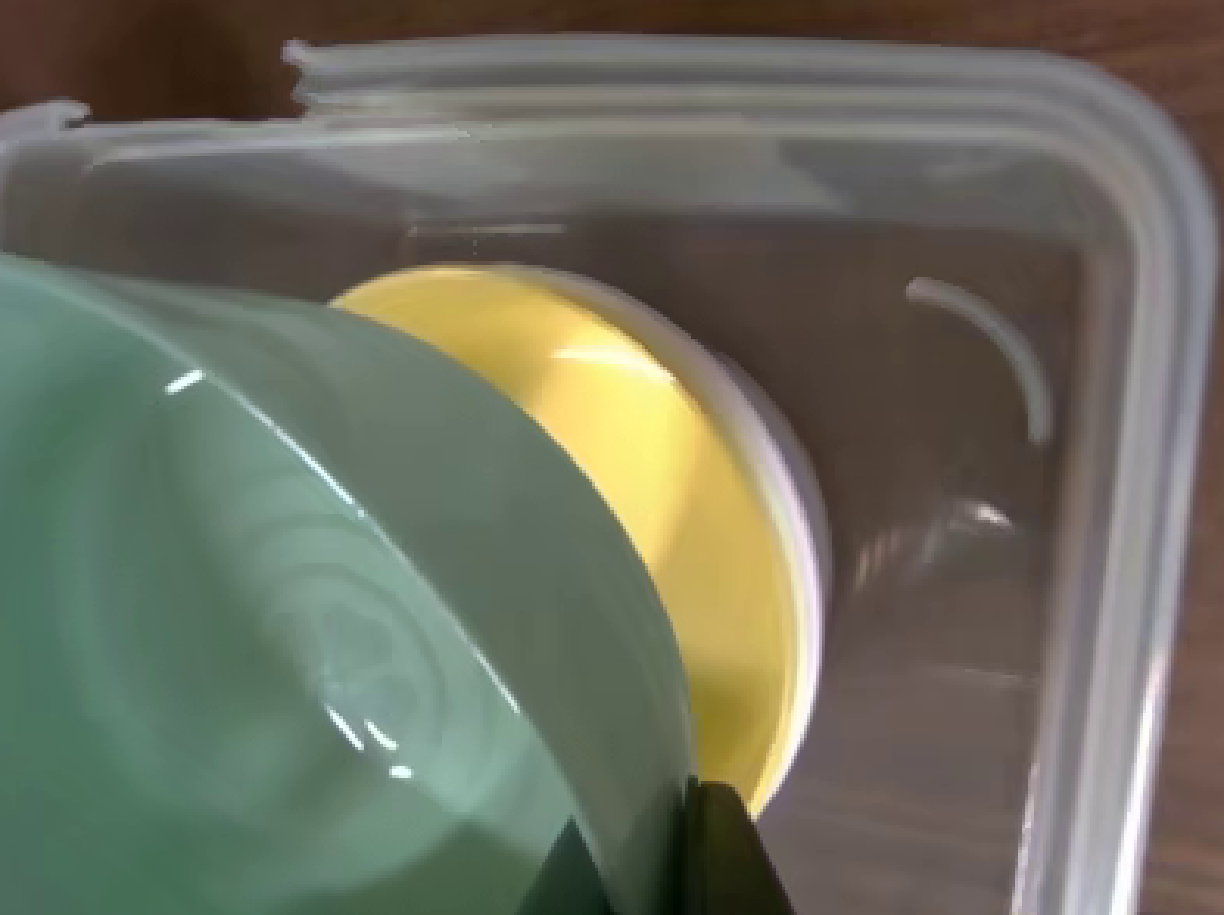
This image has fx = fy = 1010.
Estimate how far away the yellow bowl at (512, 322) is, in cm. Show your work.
Actual span ≈ 8.9 cm
Edges: (478, 269), (811, 696)
Apparent span = sqrt((811 - 478)^2 + (696 - 269)^2) = 541 px
Distance from the camera = focal length * actual span / apparent span = 1010 * 8.9 / 541 = 16.6 cm
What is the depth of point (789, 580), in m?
0.16
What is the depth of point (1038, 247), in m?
0.19
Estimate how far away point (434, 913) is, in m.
0.14
